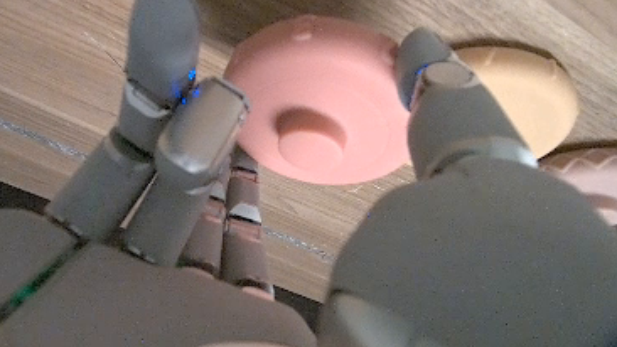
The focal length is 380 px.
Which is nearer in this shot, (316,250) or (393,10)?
(393,10)

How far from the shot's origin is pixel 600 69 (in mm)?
202

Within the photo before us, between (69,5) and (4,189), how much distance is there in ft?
1.605

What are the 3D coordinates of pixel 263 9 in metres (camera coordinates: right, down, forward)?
(-0.024, -0.077, 0.192)

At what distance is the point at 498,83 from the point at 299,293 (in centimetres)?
60.2

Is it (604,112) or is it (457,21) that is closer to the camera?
(457,21)

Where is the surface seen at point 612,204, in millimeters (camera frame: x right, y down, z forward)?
(168, 17, 255)

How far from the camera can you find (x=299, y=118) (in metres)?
0.142

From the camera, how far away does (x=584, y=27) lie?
0.608 feet

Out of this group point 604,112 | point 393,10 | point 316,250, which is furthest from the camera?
point 316,250

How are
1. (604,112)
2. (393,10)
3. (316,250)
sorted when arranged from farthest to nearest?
(316,250), (604,112), (393,10)

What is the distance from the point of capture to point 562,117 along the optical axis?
0.207m

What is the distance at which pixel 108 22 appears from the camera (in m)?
0.212

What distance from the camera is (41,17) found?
0.215 meters

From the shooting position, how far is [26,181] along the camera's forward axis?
1.593ft

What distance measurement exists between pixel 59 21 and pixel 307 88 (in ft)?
0.612

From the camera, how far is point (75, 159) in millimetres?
388

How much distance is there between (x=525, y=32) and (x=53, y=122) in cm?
36.7

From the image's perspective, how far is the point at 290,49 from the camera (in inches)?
5.10

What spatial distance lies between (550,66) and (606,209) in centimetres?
10.8

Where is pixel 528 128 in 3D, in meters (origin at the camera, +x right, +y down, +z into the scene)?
(0.106, -0.020, 0.215)

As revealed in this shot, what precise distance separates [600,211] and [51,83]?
38.4 cm

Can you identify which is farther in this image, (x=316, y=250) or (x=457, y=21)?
(x=316, y=250)
